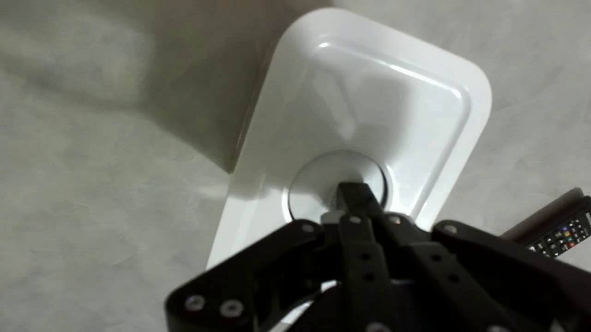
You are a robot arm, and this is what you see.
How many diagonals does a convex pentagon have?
A convex pentagon has five diagonals.

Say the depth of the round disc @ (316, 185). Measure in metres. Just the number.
0.178

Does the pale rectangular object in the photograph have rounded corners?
Yes, its visible corners are rounded.

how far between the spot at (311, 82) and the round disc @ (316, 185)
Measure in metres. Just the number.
0.053

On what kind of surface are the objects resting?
A mottled grey surface.

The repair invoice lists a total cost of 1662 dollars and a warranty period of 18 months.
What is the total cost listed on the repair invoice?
The total cost listed is 1662 dollars.

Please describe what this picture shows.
A black robotic gripper reaches over a white, tray-like object with a round disc on it, while a dark remote control with coloured buttons is partly visible at the right.

